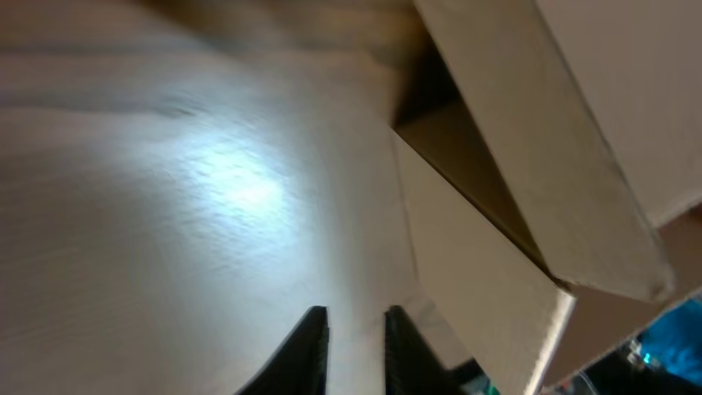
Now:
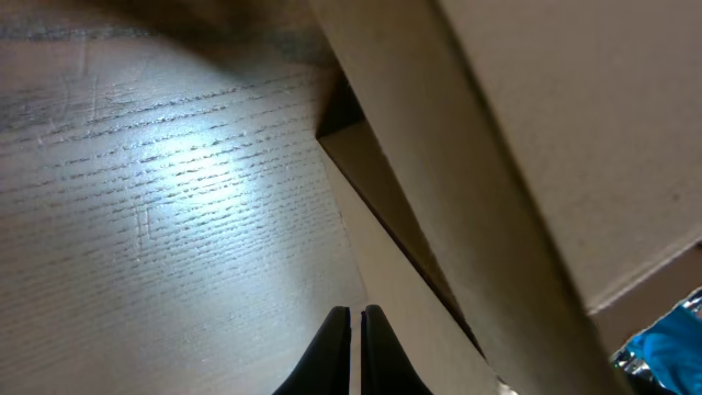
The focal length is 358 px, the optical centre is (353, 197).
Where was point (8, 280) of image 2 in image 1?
[160, 234]
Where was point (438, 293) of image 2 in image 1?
[506, 233]
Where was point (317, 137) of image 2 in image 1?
[393, 127]
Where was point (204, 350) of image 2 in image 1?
[281, 313]
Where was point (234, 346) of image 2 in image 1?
[304, 312]
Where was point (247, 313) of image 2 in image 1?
[318, 281]
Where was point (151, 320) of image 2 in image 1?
[247, 280]
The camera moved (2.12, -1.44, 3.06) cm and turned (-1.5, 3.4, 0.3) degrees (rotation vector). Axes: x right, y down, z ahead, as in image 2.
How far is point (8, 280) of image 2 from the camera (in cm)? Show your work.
Match in image 1: (160, 234)
Lens distortion: small
With the camera's turn undone = (160, 234) rotated by (1.5, -3.4, -0.3) degrees = (132, 227)
Parallax in x = 132 - 8 = 124 px
Pixels from centre = 132 - 353 = -221 px
Depth = (focal length * move right - pixels from centre * move ahead) / parallax = (358 * 2.12 - (-221) * 3.06) / 124 = (758.96 - (-676.26)) / 124 = 1435.22 / 124 = 11.6 cm
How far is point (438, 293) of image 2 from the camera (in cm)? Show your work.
Match in image 1: (506, 233)
Lens distortion: small
With the camera's turn undone = (506, 233) rotated by (1.5, -3.4, -0.3) degrees = (481, 222)
Parallax in y = 222 - 293 = -71 px
Pixels from centre = 222 - 197 = 25 px
Depth = (focal length * move down - pixels from centre * move ahead) / parallax = (358 * (-1.44) - 25 * 3.06) / (-71) = (-515.52 - 76.5) / (-71) = -592.02 / (-71) = 8.3 cm
